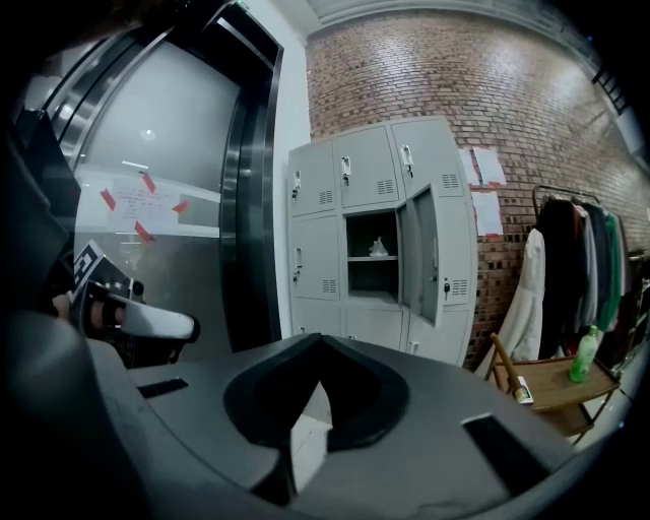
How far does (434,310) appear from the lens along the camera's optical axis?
379mm

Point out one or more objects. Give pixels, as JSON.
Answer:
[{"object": "brick wall", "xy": [458, 72]}, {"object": "green bottle", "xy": [581, 353]}, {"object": "clothes rack", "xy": [575, 254]}, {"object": "grey panel", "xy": [141, 244]}]

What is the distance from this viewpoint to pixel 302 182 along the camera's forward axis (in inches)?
31.57

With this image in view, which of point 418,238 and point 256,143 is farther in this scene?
point 256,143

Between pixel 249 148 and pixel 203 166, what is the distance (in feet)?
0.944

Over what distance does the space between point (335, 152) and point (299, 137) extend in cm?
60.9

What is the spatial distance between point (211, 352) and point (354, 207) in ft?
3.428

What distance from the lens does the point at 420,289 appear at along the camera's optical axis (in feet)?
1.525

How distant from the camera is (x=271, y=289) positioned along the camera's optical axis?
0.731m

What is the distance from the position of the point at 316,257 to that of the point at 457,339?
0.775 meters

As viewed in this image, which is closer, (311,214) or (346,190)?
(346,190)

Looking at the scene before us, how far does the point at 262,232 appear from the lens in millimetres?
701

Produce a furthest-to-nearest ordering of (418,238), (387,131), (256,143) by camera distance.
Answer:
1. (256,143)
2. (387,131)
3. (418,238)

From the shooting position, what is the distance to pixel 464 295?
491 mm

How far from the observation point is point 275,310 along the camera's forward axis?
2.439ft

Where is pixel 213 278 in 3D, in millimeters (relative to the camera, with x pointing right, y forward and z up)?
(-557, 679, -101)

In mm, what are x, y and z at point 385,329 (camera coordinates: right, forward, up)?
(284, 639, -325)

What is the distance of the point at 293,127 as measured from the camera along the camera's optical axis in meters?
0.982
